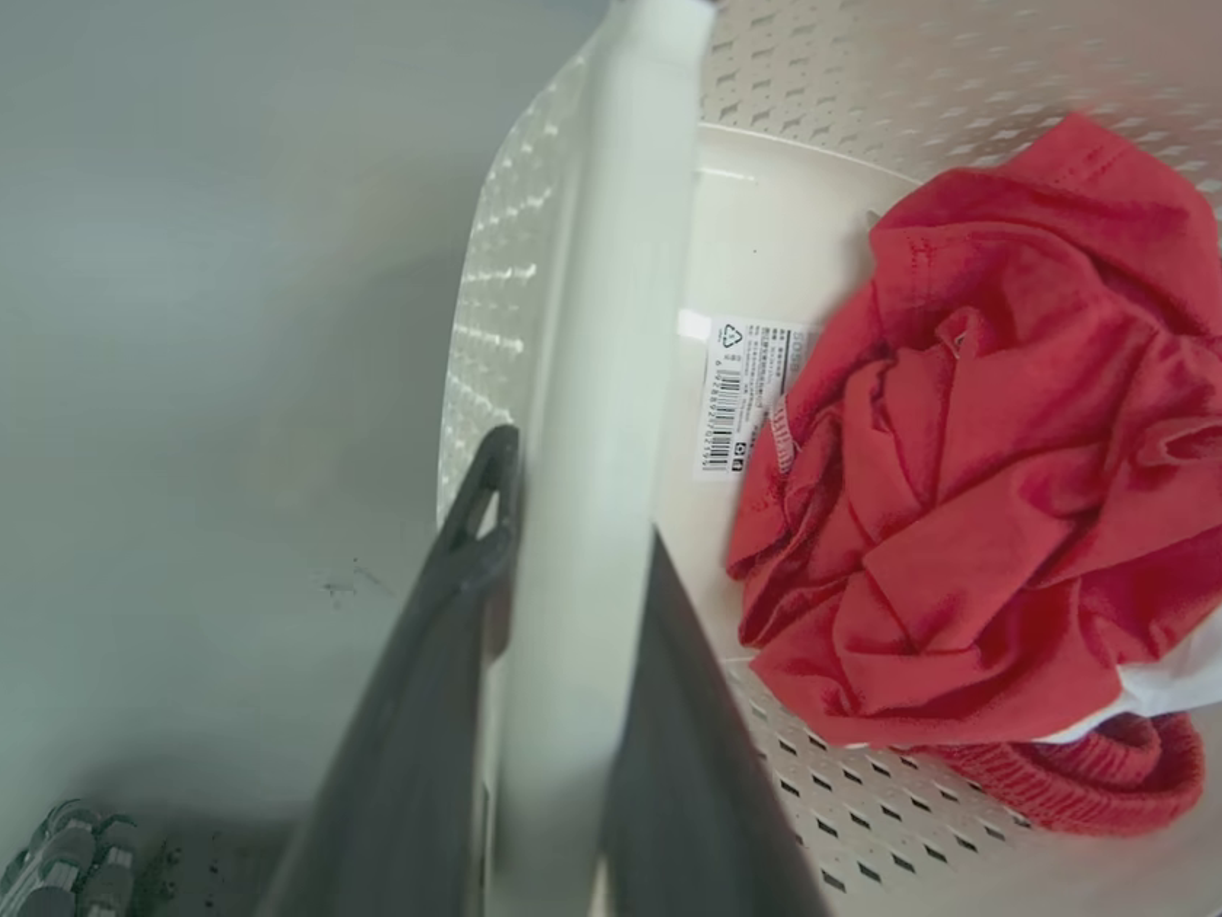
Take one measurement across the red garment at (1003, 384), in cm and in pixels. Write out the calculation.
Real size ~ 16.3 cm
Opposite edges: (900, 203), (1159, 657)
Apparent size = sqrt((1159 - 900)**2 + (657 - 203)**2) = 523 px
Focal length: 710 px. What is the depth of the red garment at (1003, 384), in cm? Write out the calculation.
Distance from the camera = focal length * real size / apparent size = 710 * 16.3 / 523 = 22.1 cm
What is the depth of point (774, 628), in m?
0.254
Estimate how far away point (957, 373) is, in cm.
22.6
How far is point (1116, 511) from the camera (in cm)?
19.9
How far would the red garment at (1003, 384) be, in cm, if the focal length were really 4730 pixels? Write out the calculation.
Distance from the camera = focal length * real size / apparent size = 4730 * 16.3 / 523 = 147.4 cm
